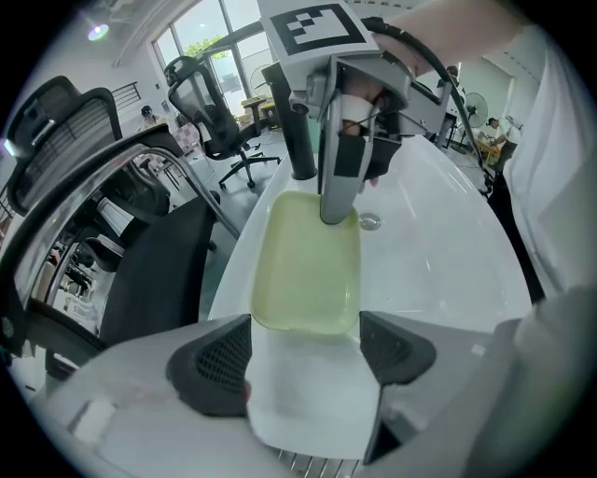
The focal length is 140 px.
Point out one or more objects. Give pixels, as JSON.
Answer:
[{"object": "soap dish", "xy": [308, 262]}]

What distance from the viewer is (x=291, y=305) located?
0.107 m

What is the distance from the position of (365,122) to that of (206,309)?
0.861 metres

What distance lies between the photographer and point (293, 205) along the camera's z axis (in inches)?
4.88

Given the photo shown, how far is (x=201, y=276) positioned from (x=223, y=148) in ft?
3.627

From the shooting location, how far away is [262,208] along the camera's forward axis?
0.183 metres

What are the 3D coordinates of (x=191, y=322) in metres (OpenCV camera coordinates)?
(-0.179, 0.127, 0.173)

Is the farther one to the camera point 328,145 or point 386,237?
point 386,237

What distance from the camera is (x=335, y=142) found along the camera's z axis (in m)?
0.079

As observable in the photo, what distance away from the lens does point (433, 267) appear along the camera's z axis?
19.9cm

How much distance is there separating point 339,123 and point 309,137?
0.139 meters

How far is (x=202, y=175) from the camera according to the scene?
1753 millimetres

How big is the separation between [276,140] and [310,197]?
98.24 inches

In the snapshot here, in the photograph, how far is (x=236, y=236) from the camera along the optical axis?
1.347ft

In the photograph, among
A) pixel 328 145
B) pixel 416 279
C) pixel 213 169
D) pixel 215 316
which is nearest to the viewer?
pixel 328 145

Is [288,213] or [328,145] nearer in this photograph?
[328,145]

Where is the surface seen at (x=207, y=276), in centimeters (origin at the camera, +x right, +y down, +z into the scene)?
(-55.8, 19.5, 71.6)

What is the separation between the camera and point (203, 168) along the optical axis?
191.8 centimetres
